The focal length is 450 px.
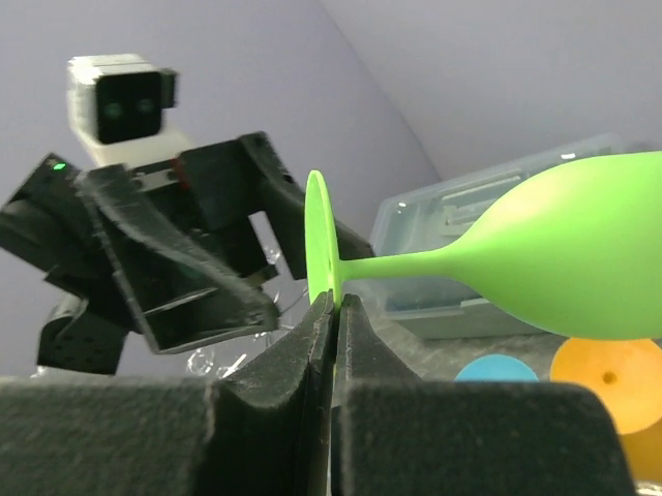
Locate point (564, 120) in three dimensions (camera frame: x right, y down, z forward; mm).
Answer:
(366, -200, 679)

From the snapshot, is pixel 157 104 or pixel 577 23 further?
pixel 577 23

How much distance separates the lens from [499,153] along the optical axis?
863 millimetres

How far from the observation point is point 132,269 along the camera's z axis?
23.1 centimetres

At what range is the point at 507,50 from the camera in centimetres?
64.6

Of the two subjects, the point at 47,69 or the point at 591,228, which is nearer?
the point at 591,228

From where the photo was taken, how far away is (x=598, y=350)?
308mm

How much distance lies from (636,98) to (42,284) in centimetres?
90.4

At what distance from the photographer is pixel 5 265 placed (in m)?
0.70

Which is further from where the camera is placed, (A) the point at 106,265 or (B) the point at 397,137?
(B) the point at 397,137

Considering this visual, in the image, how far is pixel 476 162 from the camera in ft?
3.10

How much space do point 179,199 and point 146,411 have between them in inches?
10.17

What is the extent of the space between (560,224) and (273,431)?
0.14 meters

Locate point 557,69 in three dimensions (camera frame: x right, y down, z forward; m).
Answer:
(0.320, -0.253, 0.613)

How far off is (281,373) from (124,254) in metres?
0.18

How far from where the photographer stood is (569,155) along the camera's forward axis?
24.40 inches

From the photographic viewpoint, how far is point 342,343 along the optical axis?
99 mm
